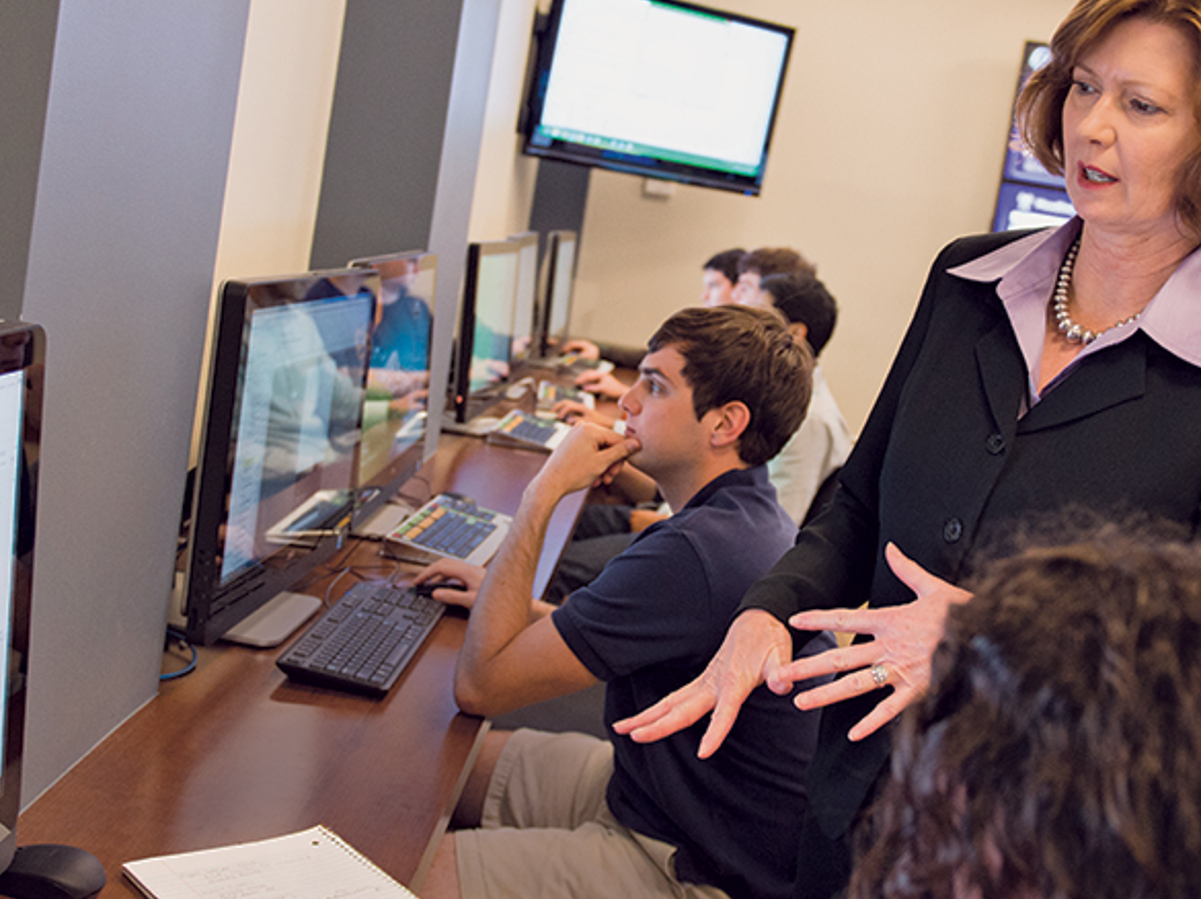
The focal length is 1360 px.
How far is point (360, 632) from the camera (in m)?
1.846
